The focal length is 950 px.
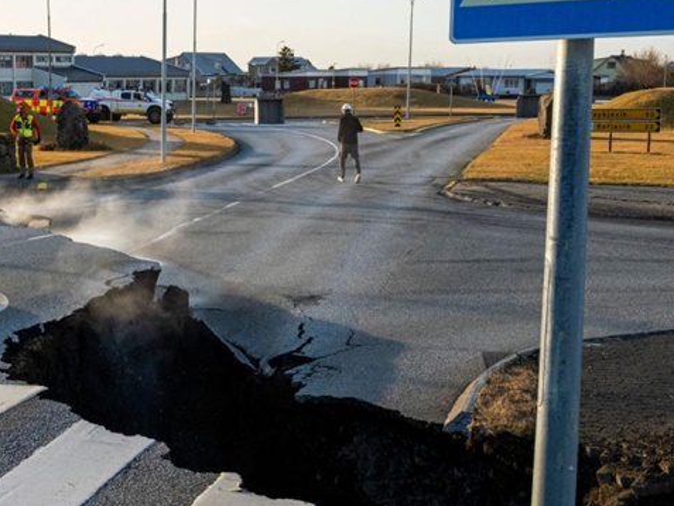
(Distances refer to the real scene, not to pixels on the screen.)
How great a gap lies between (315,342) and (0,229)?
8040 mm

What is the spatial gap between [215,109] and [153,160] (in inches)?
1627

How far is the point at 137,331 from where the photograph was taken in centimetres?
920

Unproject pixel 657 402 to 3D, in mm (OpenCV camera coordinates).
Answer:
(2241, 1043, 6568)

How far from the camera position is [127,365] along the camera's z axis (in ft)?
27.4

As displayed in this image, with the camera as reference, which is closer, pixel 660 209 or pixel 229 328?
pixel 229 328

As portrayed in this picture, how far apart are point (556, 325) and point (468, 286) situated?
334 inches

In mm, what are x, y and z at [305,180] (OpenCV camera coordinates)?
(-763, -1797, 23648)

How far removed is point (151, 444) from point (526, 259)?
26.4 feet

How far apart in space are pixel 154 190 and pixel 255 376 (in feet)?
47.2

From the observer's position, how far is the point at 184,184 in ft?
75.1

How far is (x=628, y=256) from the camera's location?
1300cm

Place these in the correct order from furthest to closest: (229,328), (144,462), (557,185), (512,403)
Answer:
1. (229,328)
2. (512,403)
3. (144,462)
4. (557,185)

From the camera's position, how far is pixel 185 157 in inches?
1140

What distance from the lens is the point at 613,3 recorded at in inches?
96.6

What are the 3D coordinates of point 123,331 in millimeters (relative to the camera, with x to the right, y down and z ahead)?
(-2005, 739, 9117)

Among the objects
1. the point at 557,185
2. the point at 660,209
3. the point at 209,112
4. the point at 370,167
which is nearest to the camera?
the point at 557,185

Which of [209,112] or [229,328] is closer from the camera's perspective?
[229,328]

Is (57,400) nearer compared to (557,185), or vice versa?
(557,185)

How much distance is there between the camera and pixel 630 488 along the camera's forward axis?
5.27 m

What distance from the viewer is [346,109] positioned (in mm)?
21914

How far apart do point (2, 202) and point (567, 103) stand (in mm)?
17743

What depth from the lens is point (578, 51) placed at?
253 centimetres
